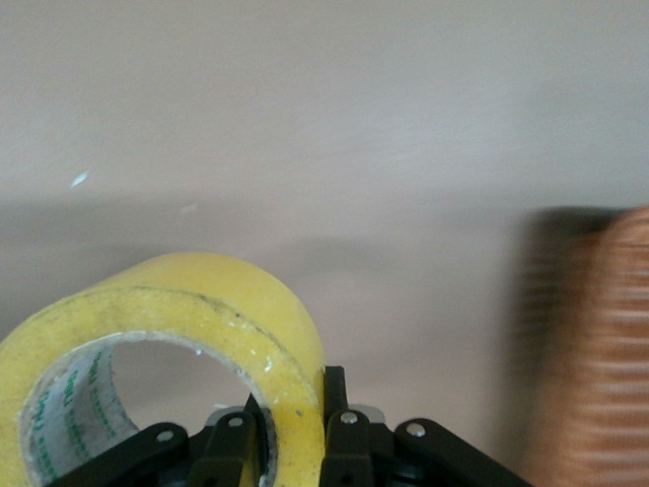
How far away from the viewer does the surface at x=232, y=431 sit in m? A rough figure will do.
0.11 meters
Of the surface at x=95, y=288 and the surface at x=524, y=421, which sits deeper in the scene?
the surface at x=524, y=421
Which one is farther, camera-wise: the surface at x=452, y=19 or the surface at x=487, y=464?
the surface at x=452, y=19
